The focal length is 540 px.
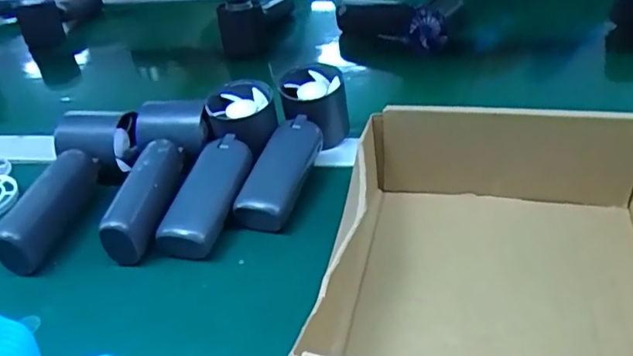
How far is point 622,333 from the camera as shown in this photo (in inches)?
11.12

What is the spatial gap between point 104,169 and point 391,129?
0.758 ft

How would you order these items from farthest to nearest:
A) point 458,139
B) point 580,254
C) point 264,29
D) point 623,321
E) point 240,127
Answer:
1. point 264,29
2. point 240,127
3. point 458,139
4. point 580,254
5. point 623,321

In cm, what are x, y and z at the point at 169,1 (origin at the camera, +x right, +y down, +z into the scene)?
(-24.5, -29.4, 90.2)

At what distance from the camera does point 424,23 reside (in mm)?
599

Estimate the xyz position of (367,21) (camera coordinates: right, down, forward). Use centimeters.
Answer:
(6.3, -19.6, 67.7)

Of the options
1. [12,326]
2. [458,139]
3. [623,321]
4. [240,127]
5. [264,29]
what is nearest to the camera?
[12,326]

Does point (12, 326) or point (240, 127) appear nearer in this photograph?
point (12, 326)

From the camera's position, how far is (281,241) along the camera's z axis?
1.234ft

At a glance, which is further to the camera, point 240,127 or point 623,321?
point 240,127

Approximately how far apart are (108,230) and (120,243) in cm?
1.5

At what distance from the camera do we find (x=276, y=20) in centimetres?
75.6

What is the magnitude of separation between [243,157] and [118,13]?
0.613 meters

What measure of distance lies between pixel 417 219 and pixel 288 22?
48.1cm

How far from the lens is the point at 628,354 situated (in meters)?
0.272

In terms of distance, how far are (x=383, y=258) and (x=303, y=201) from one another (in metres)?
0.080

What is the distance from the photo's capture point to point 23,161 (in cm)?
48.6

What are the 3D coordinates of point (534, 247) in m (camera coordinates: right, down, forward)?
(0.139, 0.044, 0.345)

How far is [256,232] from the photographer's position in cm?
38.1

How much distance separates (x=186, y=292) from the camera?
1.129 ft

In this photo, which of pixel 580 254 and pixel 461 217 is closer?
pixel 580 254

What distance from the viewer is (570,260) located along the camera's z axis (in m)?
0.329
